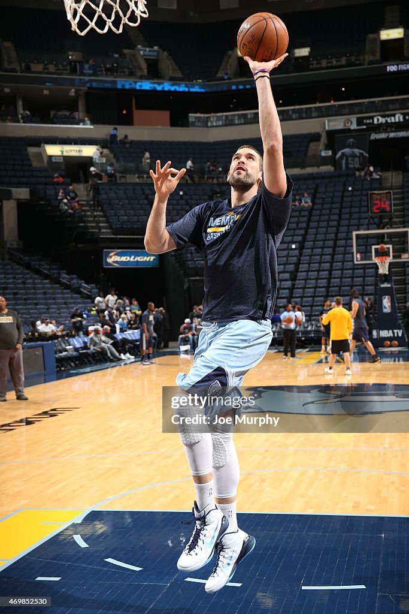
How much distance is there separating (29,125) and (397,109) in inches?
719

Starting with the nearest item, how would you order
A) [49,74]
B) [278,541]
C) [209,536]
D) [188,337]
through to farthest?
[209,536], [278,541], [188,337], [49,74]

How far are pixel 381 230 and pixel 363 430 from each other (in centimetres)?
1283

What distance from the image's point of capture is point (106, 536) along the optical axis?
17.2 feet

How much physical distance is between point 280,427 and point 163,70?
32.0m

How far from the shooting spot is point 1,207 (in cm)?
2947

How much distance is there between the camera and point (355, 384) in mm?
12906

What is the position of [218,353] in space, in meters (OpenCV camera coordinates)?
(0.07, 0.23, 3.24)

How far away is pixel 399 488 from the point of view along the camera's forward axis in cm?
619

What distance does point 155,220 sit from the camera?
3428mm

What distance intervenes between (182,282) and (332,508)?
817 inches

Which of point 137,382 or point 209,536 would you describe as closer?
point 209,536

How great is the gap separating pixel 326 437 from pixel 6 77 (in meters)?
30.1

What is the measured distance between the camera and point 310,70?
35.7 meters

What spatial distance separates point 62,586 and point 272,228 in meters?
2.74

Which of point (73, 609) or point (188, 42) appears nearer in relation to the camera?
point (73, 609)

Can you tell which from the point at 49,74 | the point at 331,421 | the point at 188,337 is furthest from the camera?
the point at 49,74

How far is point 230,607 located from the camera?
401 cm

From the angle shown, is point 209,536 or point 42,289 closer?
point 209,536

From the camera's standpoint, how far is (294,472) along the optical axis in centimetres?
697

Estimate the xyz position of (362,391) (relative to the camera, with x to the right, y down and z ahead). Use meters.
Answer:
(2.89, 1.54, 12.06)

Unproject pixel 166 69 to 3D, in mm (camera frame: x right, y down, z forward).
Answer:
(-2118, -13332, 37094)

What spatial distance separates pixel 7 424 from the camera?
10.1m
